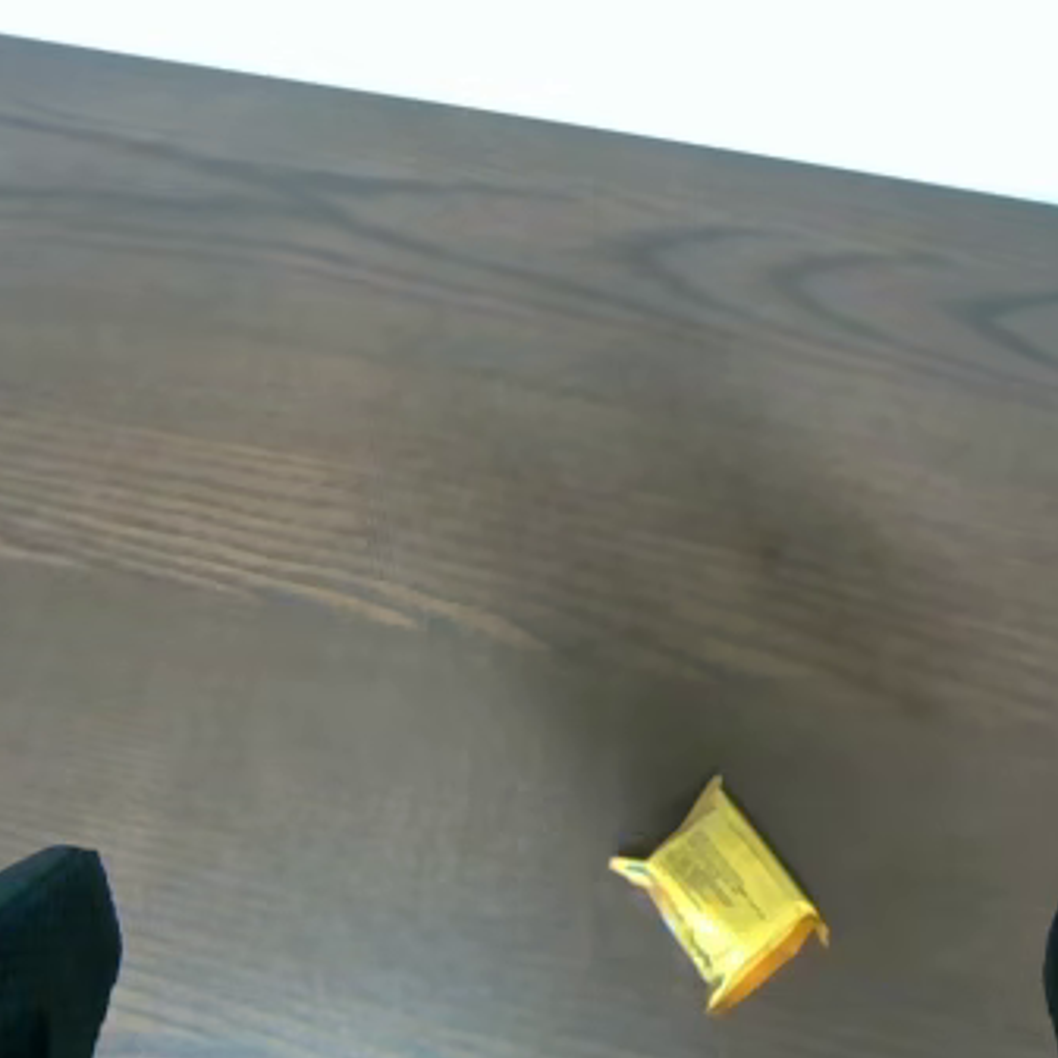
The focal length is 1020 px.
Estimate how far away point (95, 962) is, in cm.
9.4
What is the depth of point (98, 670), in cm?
45.0
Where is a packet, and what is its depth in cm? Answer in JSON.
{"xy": [739, 915], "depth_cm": 39.0}
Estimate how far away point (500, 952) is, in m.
0.404
